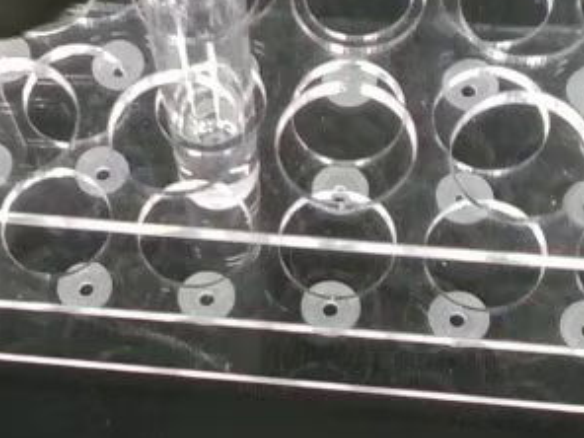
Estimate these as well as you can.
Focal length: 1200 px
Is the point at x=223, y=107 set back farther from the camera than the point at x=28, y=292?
no

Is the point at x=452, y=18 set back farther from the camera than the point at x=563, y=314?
no

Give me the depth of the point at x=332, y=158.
20.3 centimetres

